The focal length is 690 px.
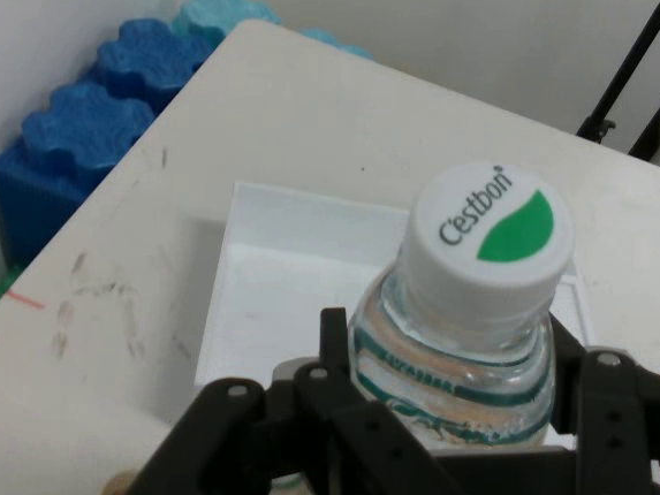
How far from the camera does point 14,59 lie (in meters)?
0.711

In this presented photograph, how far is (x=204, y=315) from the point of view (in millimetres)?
577

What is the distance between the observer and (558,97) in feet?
3.998

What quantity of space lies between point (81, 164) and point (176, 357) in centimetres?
26.4

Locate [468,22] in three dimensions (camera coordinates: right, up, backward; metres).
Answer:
(0.225, 0.368, -1.152)

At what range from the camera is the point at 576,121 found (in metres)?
1.244

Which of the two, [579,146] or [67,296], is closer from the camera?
[67,296]

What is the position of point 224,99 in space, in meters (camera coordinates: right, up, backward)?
(-0.117, 0.164, -0.770)

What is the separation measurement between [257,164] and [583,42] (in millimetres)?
688

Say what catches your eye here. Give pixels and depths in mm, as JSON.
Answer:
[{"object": "white box", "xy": [285, 269], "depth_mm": 625}]

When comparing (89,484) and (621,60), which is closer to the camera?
(89,484)

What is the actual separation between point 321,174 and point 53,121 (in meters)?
0.287

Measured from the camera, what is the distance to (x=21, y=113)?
756 millimetres

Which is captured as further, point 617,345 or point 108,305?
point 617,345

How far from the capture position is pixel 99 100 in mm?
766

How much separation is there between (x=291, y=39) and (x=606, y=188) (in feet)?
1.371

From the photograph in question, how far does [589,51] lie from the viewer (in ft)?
3.769

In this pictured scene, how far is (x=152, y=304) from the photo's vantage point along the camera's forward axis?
1.883 ft
